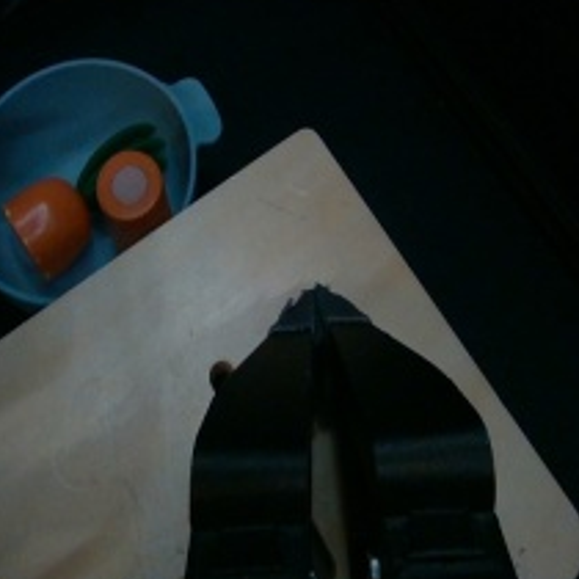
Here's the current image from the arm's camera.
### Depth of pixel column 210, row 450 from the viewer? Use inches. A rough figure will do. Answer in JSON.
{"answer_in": 3}

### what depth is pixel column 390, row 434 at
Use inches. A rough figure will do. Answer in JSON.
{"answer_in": 3}

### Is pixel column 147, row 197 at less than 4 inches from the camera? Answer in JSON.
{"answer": false}

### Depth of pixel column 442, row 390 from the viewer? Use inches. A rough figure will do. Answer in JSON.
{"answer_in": 3}

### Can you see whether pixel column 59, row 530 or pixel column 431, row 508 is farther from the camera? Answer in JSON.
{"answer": "pixel column 59, row 530"}

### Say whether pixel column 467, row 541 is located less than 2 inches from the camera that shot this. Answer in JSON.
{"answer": false}

